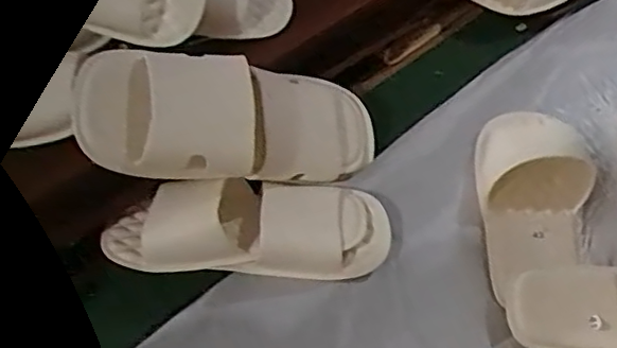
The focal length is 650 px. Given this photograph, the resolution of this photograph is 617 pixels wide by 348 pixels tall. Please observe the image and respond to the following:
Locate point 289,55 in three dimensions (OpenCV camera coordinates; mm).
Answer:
(-19, -124, 683)

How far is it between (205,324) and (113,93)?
21.6 centimetres

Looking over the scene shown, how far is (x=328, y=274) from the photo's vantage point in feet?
1.964

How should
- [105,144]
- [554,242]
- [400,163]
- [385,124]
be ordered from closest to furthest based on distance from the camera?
[105,144]
[554,242]
[400,163]
[385,124]

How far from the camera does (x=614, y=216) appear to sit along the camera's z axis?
1.945 ft

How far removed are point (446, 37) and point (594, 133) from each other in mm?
222

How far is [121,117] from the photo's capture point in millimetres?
535

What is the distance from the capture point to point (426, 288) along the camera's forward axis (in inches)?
22.79

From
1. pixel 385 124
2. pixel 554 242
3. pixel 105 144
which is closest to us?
pixel 105 144

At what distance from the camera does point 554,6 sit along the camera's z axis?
797 millimetres

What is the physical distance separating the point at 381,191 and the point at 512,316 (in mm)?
182

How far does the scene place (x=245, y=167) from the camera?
1.913 ft

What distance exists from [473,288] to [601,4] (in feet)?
1.455

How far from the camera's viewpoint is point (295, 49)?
684 millimetres

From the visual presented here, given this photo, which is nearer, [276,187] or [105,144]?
[105,144]

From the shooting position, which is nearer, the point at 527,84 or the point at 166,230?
the point at 166,230

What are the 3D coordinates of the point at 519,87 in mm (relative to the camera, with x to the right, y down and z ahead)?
(232, -95, 717)

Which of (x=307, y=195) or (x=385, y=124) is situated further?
(x=385, y=124)

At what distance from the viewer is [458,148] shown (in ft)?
2.243

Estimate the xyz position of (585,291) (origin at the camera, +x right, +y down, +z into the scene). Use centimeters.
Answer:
(23.2, 9.8, 54.5)

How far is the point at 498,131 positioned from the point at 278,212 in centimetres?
25.0

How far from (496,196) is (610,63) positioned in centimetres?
24.7

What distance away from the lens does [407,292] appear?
1.900 ft
